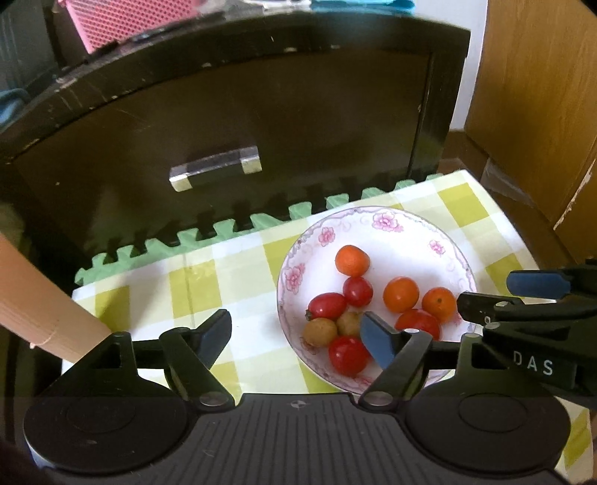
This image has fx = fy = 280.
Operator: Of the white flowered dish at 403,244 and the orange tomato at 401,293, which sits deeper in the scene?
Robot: The white flowered dish.
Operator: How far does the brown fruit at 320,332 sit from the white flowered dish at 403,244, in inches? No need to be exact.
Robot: Approximately 5 inches.
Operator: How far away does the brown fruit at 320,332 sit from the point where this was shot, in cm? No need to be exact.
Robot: Approximately 22 centimeters.
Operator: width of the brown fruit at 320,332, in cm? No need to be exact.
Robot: Approximately 3 centimeters.
